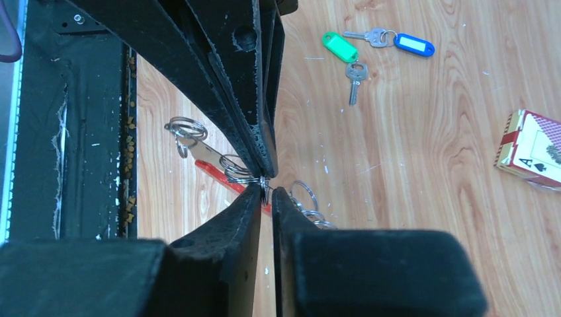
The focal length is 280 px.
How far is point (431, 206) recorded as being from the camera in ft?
1.00

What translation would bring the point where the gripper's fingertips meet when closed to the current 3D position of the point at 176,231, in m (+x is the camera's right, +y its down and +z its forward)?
(-0.104, 0.063, 0.157)

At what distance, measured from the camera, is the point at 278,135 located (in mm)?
322

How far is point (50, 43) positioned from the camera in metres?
0.34

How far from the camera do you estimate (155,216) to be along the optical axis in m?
0.31

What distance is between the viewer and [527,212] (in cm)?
30.3

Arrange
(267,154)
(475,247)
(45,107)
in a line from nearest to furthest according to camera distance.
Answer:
(267,154), (475,247), (45,107)

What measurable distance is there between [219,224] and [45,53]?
0.39 meters

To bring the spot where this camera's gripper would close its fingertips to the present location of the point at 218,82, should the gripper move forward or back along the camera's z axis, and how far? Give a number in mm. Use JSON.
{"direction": "back", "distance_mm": 45}

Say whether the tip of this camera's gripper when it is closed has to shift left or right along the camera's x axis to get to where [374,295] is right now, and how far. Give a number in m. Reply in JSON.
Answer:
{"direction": "right", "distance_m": 0.016}

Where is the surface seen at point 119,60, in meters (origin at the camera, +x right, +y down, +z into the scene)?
(-0.191, -0.116, 0.339)

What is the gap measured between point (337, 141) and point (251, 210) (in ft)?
0.73

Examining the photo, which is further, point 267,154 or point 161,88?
point 161,88

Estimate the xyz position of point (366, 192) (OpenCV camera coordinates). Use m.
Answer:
(0.097, 0.039, 0.310)

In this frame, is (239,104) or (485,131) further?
(485,131)

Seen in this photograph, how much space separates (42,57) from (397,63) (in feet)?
1.39

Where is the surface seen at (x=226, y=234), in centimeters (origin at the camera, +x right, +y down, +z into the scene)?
(-1.5, 2.3, 8.4)

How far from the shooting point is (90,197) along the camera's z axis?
314 mm

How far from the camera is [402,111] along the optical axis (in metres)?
0.32

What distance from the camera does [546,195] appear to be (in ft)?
1.00

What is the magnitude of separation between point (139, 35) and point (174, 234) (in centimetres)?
26.2

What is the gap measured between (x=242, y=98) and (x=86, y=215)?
0.30m

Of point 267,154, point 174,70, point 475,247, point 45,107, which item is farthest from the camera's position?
point 45,107

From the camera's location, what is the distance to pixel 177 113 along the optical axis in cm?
32.8

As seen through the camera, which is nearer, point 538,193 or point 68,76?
point 538,193

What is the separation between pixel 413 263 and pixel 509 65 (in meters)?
0.41

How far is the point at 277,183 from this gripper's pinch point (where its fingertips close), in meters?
0.16
